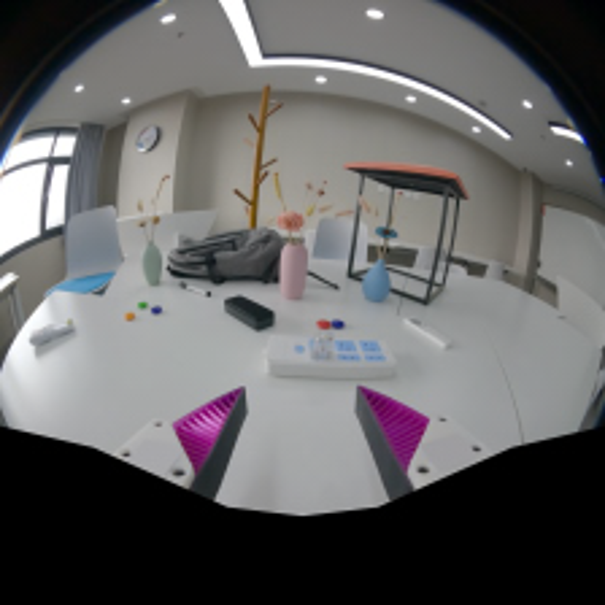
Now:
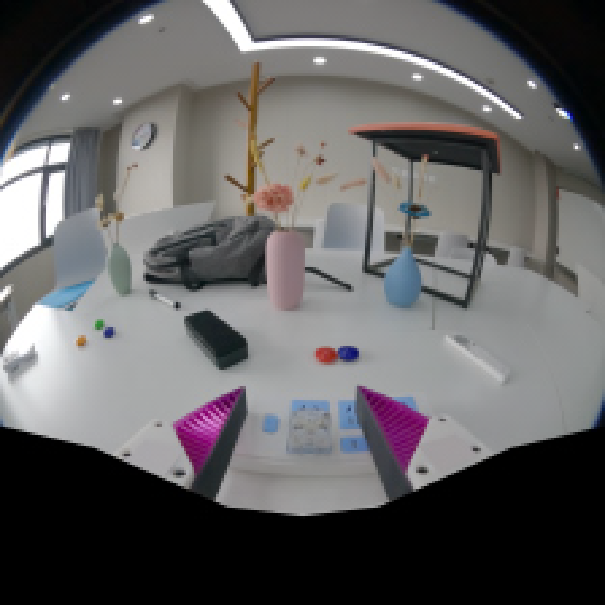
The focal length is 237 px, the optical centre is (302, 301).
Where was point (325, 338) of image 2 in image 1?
[320, 321]
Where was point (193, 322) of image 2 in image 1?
[233, 302]
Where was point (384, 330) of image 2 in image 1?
[361, 315]
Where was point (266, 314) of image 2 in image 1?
[278, 302]
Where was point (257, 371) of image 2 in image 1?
[281, 332]
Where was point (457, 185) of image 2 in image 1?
[440, 202]
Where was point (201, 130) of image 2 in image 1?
[203, 139]
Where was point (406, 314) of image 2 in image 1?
[378, 307]
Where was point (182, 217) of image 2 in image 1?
[186, 222]
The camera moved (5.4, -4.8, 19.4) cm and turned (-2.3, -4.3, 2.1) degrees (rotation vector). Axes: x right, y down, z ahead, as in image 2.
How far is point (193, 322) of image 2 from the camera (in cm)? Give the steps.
Same point in image 1: (233, 302)
Lens distortion: too large to triangulate
Depth: about 35.3 cm
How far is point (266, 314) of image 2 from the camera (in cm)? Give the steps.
Same point in image 1: (278, 302)
Lens distortion: small
Corrected for the turn = (278, 302) rotated by (2.3, 4.3, -2.1) degrees = (296, 293)
Disparity in x = 296 - 266 = 30 px
Pixels from centre = 296 - 302 = -6 px
Depth = (focal length * move right - pixels from centre * move ahead) / disparity = (237 * 5.4 - (-6) * 19.4) / 30 = (1279.8 - (-116.4)) / 30 = 1396.2 / 30 = 46.5 cm
